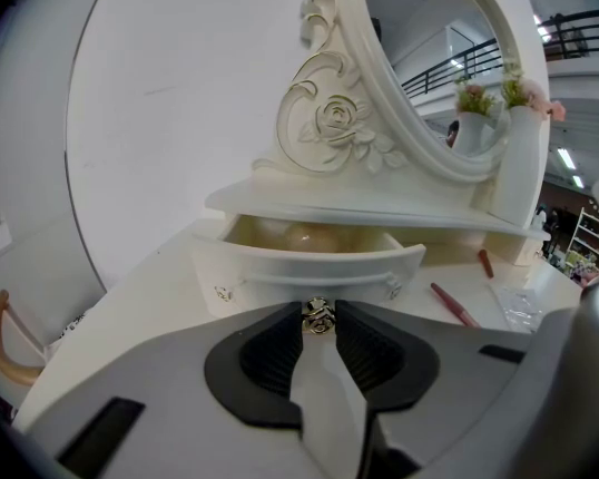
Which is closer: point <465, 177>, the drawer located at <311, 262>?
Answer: drawer located at <311, 262>
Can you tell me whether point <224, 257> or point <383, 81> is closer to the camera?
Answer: point <224, 257>
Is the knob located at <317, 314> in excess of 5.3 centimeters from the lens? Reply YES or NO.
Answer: YES
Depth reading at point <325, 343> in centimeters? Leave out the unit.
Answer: 13.2
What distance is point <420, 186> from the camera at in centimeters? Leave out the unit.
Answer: 24.1
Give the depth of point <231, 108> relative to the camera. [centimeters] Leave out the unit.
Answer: 20.1
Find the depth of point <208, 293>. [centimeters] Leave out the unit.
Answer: 12.3
